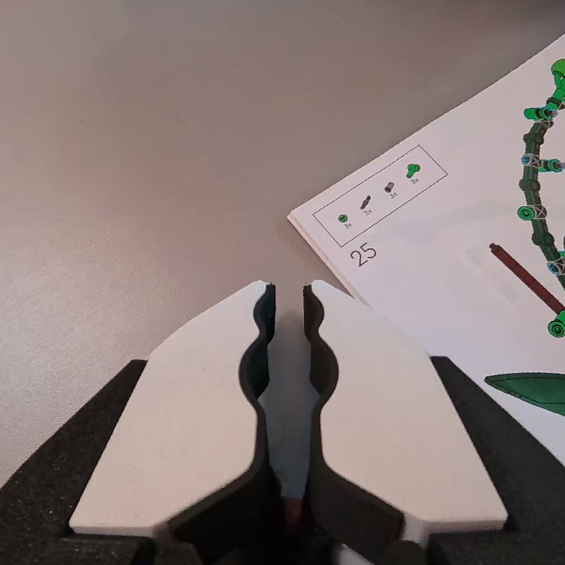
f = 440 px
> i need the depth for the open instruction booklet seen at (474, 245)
The open instruction booklet seen at (474, 245) sits about 16.3 cm away.
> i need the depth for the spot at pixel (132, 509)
The spot at pixel (132, 509) sits about 6.4 cm away.
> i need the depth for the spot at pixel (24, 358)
The spot at pixel (24, 358) sits about 15.0 cm away.
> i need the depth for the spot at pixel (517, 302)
The spot at pixel (517, 302) sits about 15.3 cm away.
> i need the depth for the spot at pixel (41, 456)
The spot at pixel (41, 456) sits about 7.3 cm away.
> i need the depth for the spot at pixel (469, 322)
The spot at pixel (469, 322) sits about 15.0 cm away.
